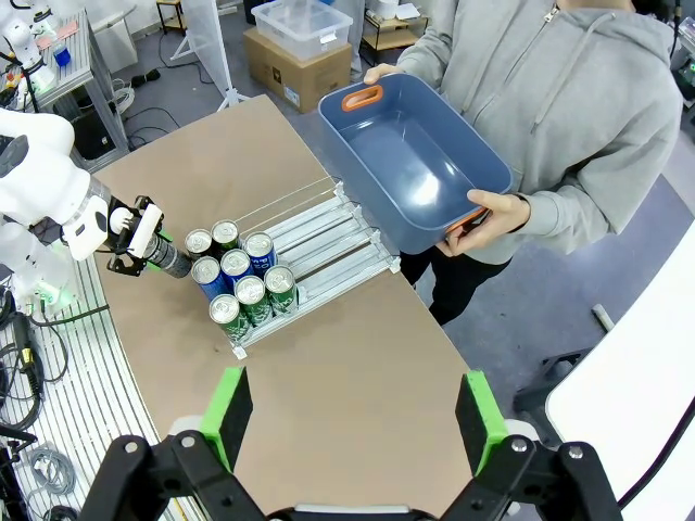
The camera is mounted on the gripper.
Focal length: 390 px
Question: Tell me how much more distant the spot at pixel (661, 327) is than the spot at pixel (93, 224). (Unit: cm) Roughly is fine. Don't use digits.
Answer: thirty-four centimetres

Question: Which one is deeper in the image, the spot at pixel (383, 472) or the spot at pixel (76, 147)?
Answer: the spot at pixel (76, 147)

Question: Tell me the distance from the viewpoint to the spot at pixel (339, 258). (Unit: cm) Roughly is fine. Don't use digits.
Answer: eighty-three centimetres

Question: Given the spot at pixel (33, 441) and the spot at pixel (76, 230), return the one closer to the camera.
Answer: the spot at pixel (76, 230)

Question: Between the spot at pixel (383, 472) and the spot at pixel (93, 224), what's the distance (cm)? Roughly is fine. Don't use digits.
Answer: sixty-three centimetres

Question: How far do you reckon the spot at pixel (76, 230) is from the spot at pixel (76, 147) (cm)? Roughly is fine. Don't use digits.
Answer: one hundred eighty-three centimetres

